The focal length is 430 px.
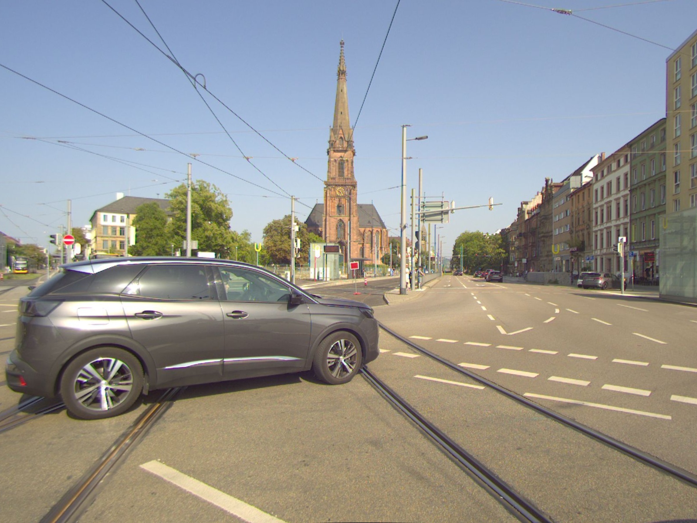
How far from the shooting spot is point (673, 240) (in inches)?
789

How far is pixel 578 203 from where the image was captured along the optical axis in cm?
7200

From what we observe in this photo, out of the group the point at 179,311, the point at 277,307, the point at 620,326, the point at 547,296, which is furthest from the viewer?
the point at 547,296

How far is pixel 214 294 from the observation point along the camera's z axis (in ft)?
16.0

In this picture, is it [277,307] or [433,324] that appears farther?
[433,324]

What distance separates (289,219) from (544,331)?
29.4m

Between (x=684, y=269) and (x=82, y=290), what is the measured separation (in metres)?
23.7

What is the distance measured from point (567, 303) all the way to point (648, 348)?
307 inches

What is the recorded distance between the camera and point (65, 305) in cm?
419

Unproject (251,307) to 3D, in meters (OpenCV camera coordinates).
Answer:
(-1.13, 0.51, 5.04)

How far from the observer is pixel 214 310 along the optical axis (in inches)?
190

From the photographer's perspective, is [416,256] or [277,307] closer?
[277,307]

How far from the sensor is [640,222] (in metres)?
49.7

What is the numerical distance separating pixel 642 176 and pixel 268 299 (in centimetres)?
5629

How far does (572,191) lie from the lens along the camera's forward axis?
75.4m

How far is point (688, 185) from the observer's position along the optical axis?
38.8 m

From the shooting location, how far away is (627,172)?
52.4 metres

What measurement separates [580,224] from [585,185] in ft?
21.1

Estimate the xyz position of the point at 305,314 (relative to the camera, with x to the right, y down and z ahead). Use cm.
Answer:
(-53, 64, 537)

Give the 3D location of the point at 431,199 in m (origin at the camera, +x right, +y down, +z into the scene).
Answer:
(5.99, -4.27, 30.68)

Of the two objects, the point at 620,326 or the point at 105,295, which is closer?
the point at 105,295

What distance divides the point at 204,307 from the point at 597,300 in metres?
14.6

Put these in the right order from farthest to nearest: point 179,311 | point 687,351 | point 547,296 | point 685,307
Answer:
point 547,296, point 685,307, point 687,351, point 179,311
